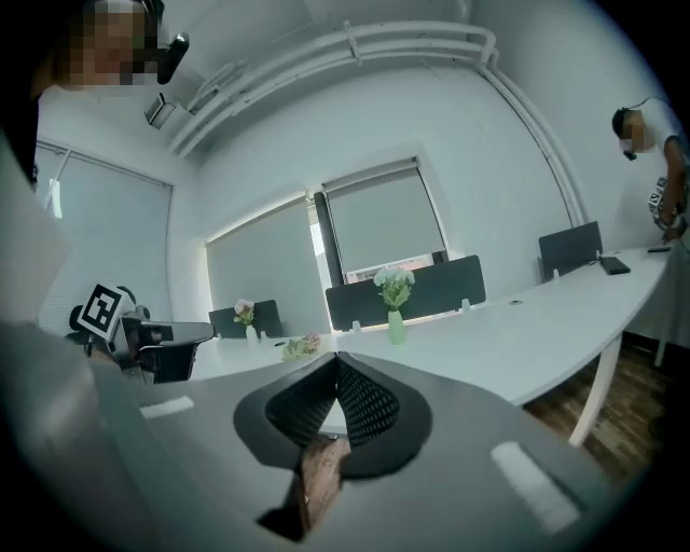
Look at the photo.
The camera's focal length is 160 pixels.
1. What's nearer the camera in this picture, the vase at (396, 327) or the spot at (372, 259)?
the vase at (396, 327)
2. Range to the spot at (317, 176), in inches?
39.5 in
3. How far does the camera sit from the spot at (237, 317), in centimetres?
90.6 cm
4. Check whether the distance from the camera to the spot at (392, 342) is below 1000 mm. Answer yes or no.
yes
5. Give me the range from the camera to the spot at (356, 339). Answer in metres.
0.708 m
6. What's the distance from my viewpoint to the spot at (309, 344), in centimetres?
56.3 cm
